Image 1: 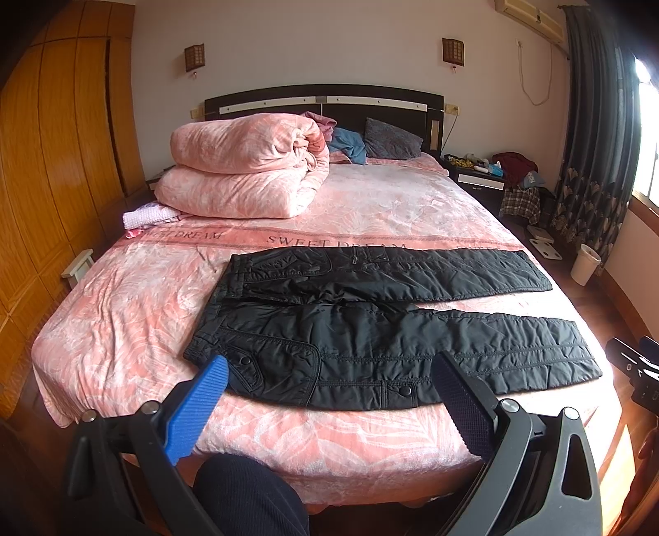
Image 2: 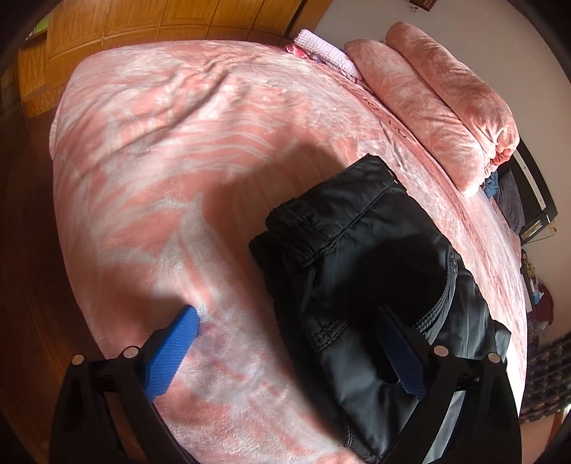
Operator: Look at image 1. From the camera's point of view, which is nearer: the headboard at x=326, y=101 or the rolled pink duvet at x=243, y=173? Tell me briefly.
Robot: The rolled pink duvet is the nearer one.
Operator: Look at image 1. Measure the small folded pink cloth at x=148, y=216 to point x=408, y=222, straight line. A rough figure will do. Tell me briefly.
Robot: They're about 40 inches apart.
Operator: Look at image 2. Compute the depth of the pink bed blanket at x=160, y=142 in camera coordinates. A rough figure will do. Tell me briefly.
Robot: That's 6 inches.
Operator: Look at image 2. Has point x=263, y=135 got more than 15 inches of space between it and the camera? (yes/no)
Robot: no
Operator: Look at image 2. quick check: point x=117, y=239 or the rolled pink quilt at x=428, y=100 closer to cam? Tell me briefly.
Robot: Point x=117, y=239 is the nearer one.
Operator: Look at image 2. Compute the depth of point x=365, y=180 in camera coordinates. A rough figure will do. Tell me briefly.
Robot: Depth: 6 inches.
